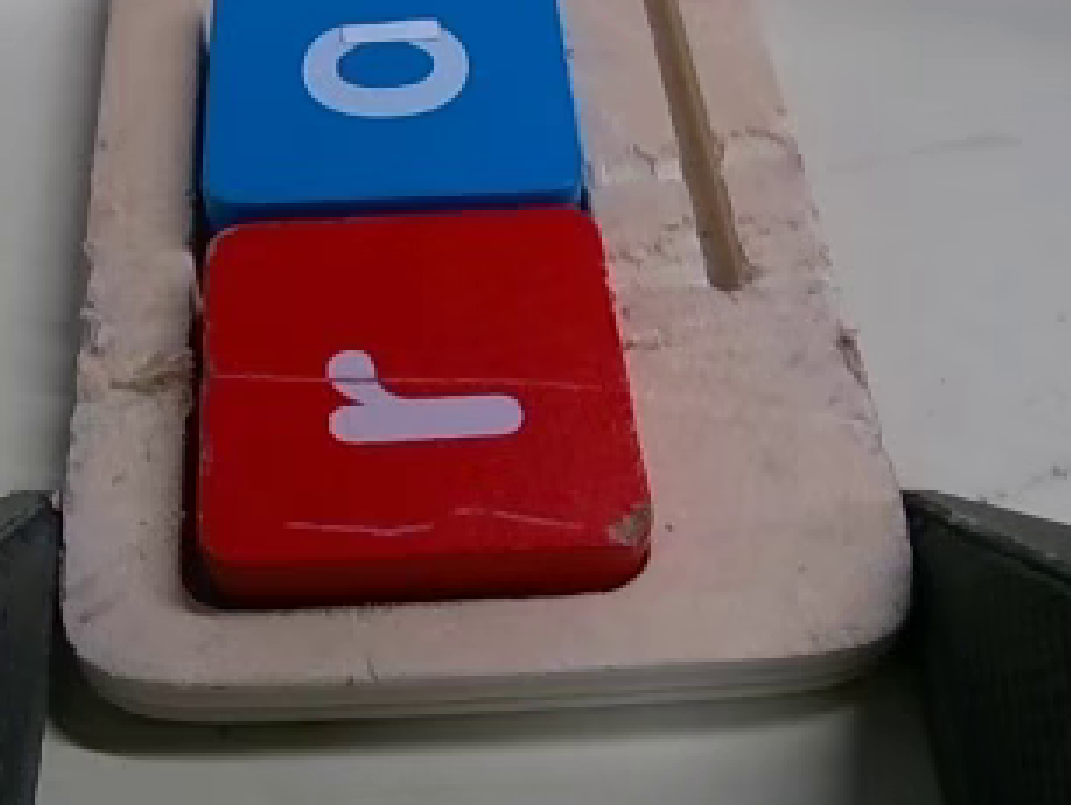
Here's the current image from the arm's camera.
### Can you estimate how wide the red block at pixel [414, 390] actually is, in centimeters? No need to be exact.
3

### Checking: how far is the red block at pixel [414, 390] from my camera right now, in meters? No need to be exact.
0.10

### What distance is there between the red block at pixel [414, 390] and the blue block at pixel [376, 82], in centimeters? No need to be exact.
3

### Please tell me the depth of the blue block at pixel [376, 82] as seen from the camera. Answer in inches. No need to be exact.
5

